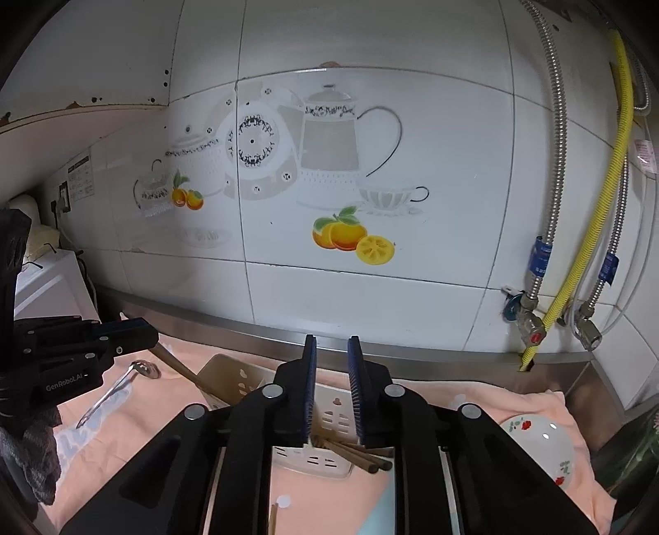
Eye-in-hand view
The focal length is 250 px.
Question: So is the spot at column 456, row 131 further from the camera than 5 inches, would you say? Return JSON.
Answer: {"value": true}

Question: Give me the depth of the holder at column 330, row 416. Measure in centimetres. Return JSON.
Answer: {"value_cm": 27.6}

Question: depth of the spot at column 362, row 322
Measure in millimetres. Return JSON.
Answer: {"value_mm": 348}

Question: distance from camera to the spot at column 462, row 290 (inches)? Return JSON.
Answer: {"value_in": 11.6}

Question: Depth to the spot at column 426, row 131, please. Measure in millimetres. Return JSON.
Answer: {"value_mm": 221}

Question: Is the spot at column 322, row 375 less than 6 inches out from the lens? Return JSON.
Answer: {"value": false}

